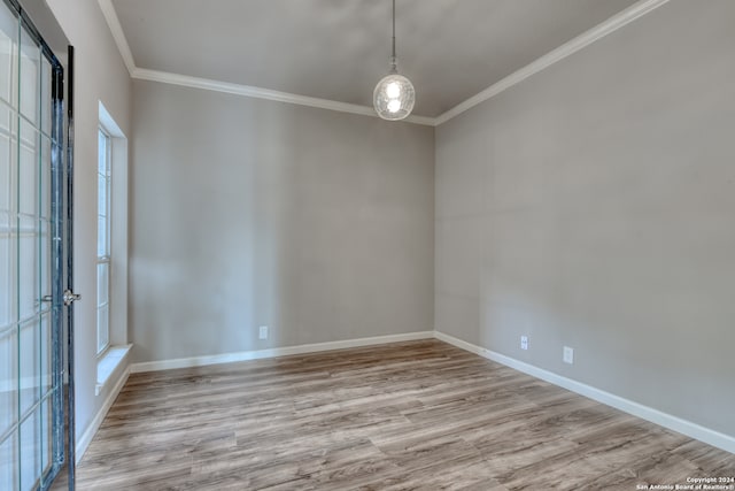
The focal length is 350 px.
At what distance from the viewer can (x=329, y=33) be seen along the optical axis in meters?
2.73

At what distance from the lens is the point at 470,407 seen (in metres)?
2.60

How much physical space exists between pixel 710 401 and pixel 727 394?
0.11 meters

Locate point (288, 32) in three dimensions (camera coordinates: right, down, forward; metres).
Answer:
(-0.61, -1.64, 2.71)

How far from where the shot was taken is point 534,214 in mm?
3211

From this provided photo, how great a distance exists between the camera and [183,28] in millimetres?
2646

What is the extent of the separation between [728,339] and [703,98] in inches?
56.5

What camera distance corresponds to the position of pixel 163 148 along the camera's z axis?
334cm

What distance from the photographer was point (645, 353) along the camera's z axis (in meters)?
2.40

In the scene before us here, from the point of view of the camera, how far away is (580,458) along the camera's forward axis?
1.98 meters

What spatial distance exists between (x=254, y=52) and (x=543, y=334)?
350cm

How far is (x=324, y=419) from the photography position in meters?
2.43

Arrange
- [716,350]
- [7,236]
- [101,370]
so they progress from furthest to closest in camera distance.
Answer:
1. [101,370]
2. [716,350]
3. [7,236]

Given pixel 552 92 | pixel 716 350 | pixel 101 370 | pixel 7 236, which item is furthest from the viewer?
pixel 552 92

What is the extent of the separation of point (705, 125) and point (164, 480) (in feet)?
11.9

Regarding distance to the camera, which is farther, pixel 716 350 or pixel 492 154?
pixel 492 154

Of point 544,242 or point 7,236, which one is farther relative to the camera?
point 544,242

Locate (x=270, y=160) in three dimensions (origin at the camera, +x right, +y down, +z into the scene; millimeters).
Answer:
(-1034, -905, 3746)

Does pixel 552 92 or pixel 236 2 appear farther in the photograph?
pixel 552 92

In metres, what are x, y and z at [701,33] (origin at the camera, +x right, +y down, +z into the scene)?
(2.02, -1.28, 2.13)

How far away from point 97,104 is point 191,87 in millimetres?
1342

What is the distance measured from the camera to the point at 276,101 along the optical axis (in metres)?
3.77

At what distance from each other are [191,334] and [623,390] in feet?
12.1
